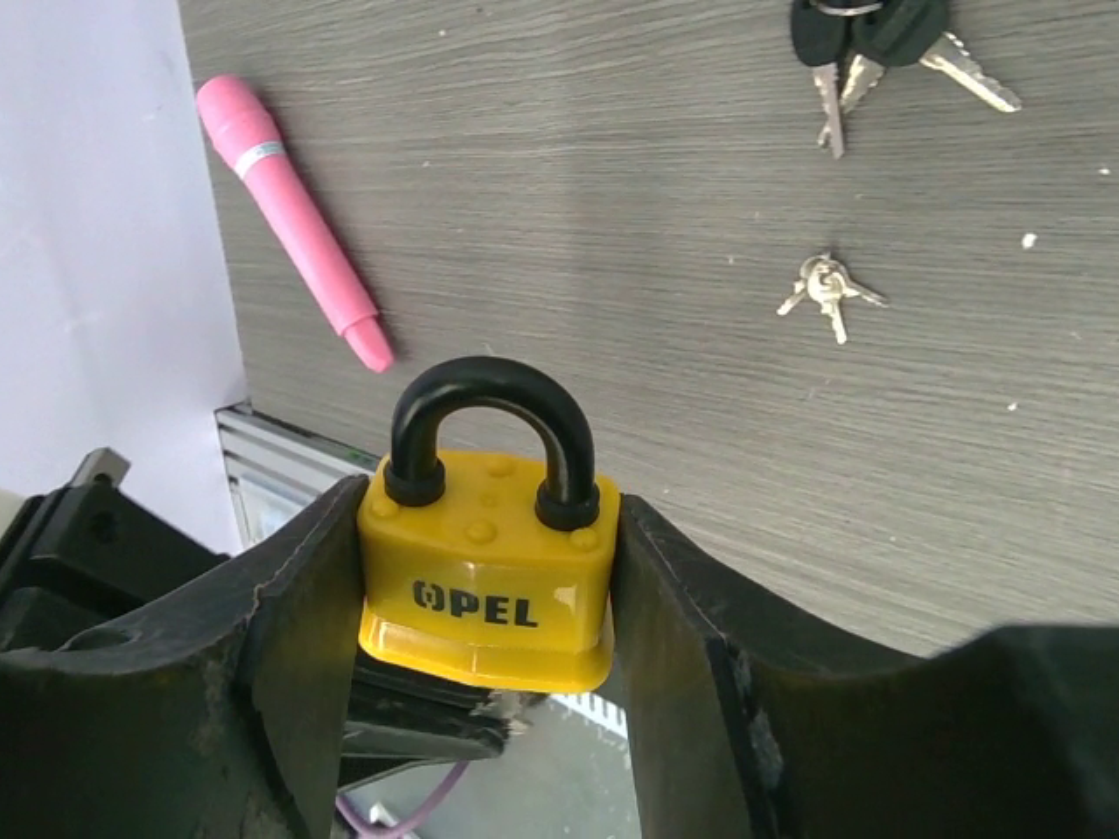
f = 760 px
Starting from the middle of the photo, should the arm slide left or right to avoid the thin key at (819, 42)?
left
From the camera's view, which of left or right makes the statement 'the thin key at (819, 42) lies to the ___ of the yellow padlock' true?
right
Of the statements the yellow padlock is nearer or the thin key at (819, 42) is nearer, regarding closeness to the lens, which one holds?
the yellow padlock is nearer
If two balls were rolled at equal speed straight from the camera, one to the yellow padlock and one to the thin key at (819, 42), which object would be hit first, the thin key at (819, 42) or the yellow padlock?
the yellow padlock
